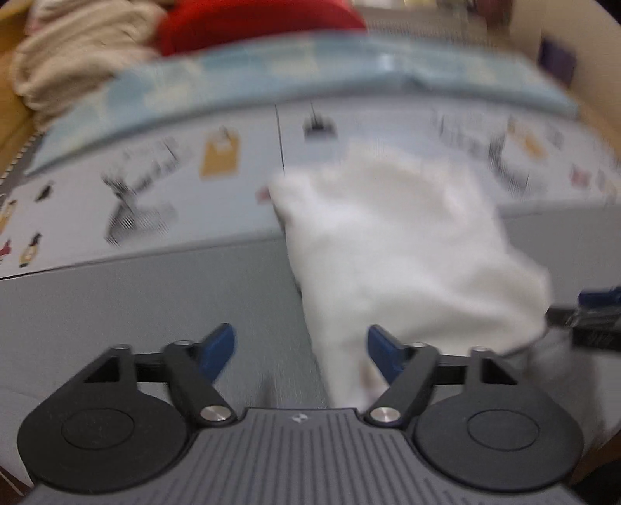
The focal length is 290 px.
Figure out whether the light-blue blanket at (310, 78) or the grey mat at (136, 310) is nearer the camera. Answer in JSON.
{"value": "grey mat"}
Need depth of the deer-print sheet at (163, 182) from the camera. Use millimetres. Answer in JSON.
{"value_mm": 408}
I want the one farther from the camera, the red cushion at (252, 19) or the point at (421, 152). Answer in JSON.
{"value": "red cushion at (252, 19)"}
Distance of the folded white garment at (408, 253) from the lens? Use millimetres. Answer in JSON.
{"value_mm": 254}
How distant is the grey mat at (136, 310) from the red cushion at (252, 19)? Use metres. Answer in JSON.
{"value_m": 0.721}
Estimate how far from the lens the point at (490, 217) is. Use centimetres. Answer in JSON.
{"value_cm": 27.8}
